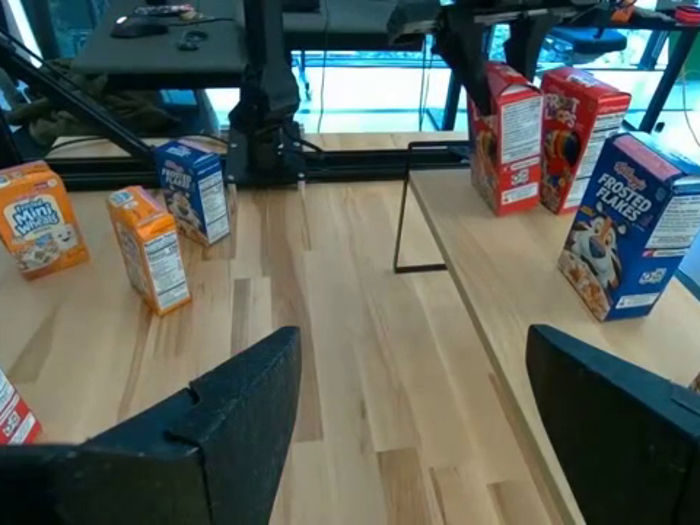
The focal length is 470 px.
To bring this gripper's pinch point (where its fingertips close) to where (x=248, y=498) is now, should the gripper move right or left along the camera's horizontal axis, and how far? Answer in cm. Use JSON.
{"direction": "left", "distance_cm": 3.3}

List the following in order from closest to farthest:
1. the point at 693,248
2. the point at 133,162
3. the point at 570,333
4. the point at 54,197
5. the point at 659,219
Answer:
the point at 659,219 < the point at 570,333 < the point at 54,197 < the point at 133,162 < the point at 693,248

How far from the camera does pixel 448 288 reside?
0.600 m

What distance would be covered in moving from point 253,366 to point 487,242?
377 millimetres

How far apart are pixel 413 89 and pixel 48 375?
3.171 metres

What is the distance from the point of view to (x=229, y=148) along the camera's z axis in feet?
2.638

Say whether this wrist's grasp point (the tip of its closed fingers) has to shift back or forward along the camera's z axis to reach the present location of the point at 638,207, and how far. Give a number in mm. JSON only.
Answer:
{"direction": "forward", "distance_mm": 198}

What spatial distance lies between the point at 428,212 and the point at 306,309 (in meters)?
0.192

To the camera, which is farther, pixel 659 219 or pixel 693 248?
pixel 693 248

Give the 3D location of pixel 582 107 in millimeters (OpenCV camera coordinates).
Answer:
(209, -139, 411)

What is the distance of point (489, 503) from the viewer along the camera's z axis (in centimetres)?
39.3

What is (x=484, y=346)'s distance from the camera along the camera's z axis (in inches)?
13.56

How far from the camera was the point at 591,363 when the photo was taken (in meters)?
0.080

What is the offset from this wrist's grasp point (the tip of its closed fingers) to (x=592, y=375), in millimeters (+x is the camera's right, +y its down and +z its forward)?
(24, 0, -32)

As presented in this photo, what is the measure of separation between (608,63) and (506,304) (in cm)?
411.4

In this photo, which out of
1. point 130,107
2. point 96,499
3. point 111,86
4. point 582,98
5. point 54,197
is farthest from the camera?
point 130,107

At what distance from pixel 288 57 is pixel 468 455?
0.566m

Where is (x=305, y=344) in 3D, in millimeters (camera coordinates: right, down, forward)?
(-48, 90, 521)

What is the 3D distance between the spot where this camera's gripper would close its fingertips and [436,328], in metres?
0.449

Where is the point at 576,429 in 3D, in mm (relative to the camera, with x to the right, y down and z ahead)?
(40, 30, 81)

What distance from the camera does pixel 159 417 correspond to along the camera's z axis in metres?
0.066

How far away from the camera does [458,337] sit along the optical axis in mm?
537

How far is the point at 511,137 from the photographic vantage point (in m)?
0.408

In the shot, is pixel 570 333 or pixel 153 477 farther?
pixel 570 333

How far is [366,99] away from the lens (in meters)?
3.139

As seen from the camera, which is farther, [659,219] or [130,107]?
[130,107]

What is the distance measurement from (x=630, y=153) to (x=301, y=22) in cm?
89.7
